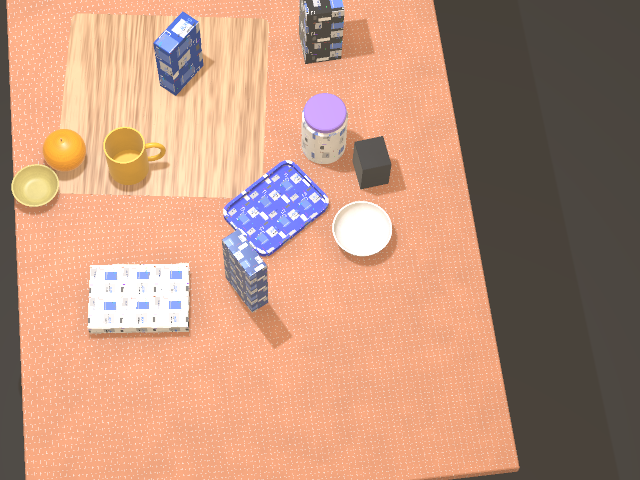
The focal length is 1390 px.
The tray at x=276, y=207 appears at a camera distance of 2.69 m.
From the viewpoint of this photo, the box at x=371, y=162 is 2.64 m away.
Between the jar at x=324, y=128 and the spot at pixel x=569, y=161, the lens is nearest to the jar at x=324, y=128.
